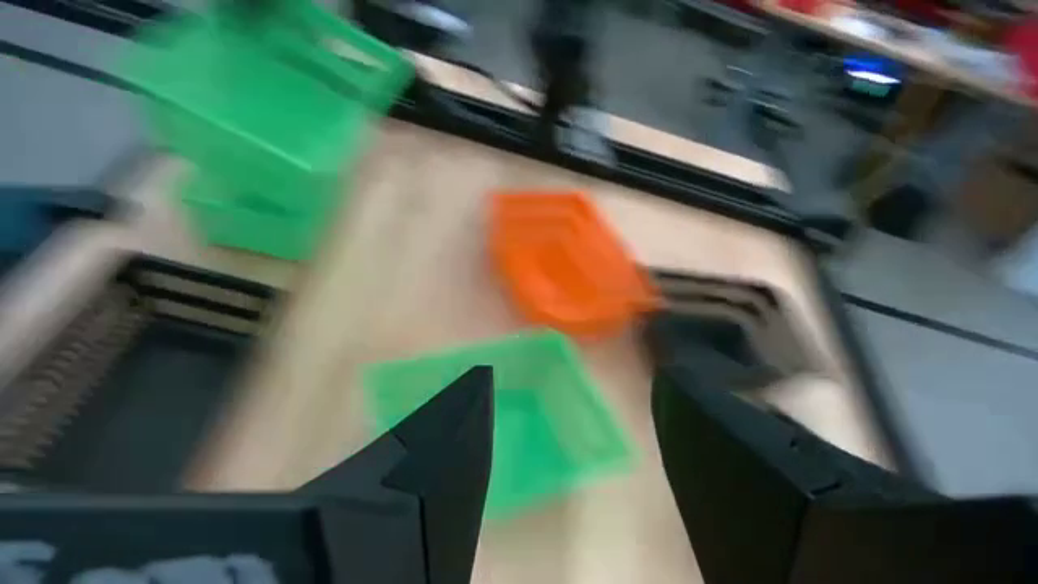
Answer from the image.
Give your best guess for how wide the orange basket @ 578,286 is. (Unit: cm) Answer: About 16.1 centimeters
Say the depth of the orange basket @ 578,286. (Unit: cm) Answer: About 52.0 centimeters
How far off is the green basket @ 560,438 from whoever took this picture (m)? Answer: About 0.399 meters
